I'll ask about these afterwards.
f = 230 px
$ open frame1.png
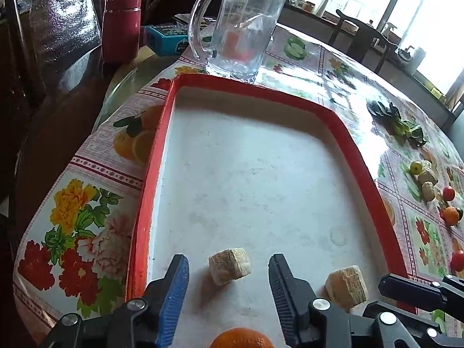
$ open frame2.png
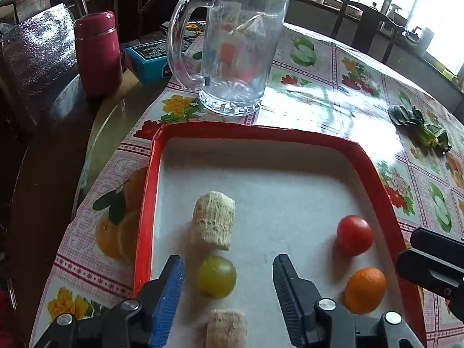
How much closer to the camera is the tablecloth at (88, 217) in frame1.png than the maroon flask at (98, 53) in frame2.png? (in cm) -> 10.1
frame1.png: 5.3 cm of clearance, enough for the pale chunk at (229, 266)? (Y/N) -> Y
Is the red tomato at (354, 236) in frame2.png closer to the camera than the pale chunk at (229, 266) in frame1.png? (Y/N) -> N
